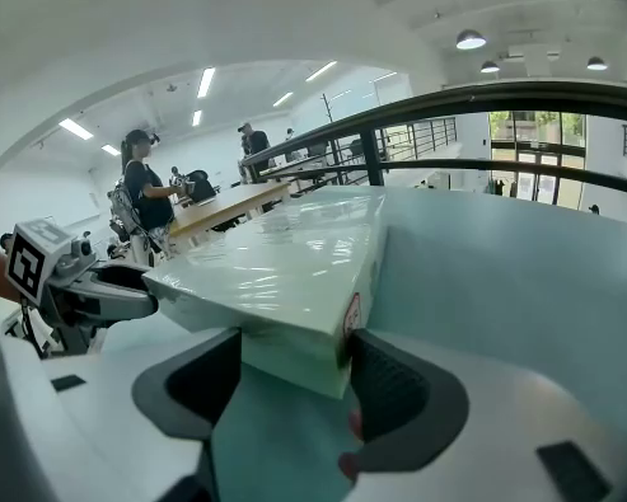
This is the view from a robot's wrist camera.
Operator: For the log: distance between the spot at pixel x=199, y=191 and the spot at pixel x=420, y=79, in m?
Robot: The Euclidean distance from the spot at pixel x=199, y=191 to the spot at pixel x=420, y=79 measures 5.853 meters.
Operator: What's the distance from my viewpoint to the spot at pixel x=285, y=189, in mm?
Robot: From the lens, the spot at pixel x=285, y=189 is about 1208 millimeters away.
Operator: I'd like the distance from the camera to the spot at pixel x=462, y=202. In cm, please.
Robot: From the lens, the spot at pixel x=462, y=202 is about 37.3 centimeters away.
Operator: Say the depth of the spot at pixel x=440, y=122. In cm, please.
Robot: From the lens, the spot at pixel x=440, y=122 is about 455.2 centimeters away.
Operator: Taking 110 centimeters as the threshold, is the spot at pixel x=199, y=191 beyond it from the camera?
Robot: yes
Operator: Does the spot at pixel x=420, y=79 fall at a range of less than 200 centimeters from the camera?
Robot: no
